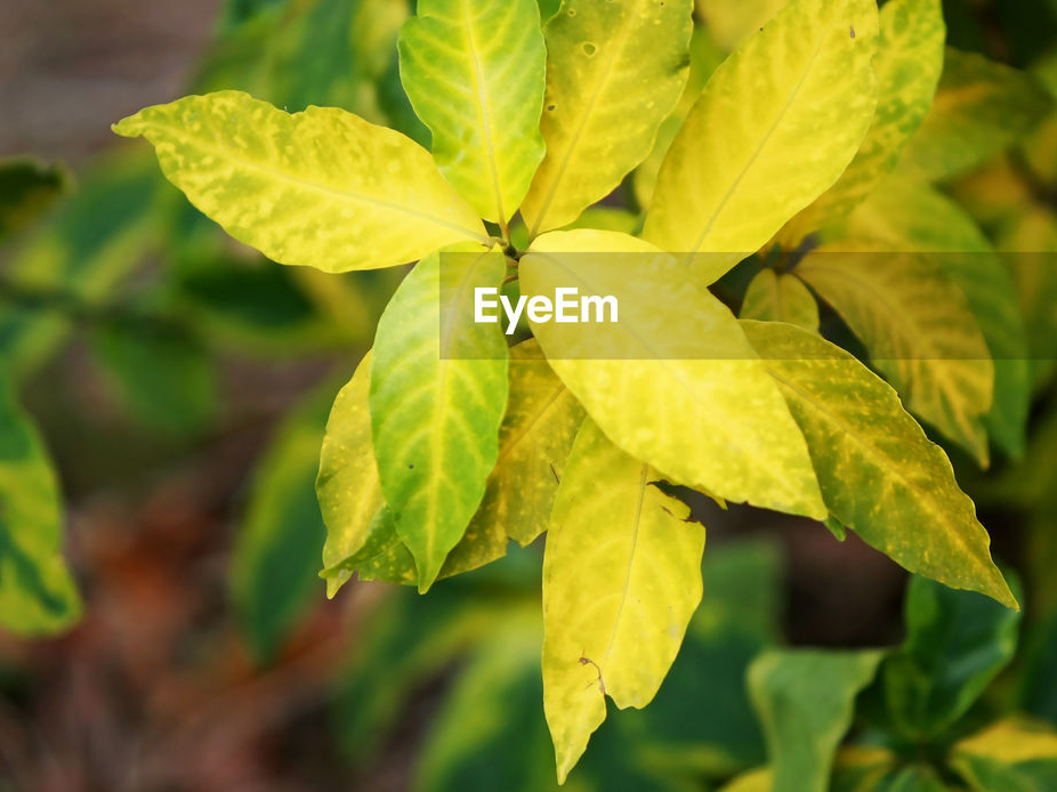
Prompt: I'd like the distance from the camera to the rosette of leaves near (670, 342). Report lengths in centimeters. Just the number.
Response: 37

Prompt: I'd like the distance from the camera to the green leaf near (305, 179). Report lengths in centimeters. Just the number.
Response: 38

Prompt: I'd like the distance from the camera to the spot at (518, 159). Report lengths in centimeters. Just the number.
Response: 39

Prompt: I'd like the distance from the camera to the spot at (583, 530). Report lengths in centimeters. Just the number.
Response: 38

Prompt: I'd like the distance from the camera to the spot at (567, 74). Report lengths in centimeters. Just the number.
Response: 40

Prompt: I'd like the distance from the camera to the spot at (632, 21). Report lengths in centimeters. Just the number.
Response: 40

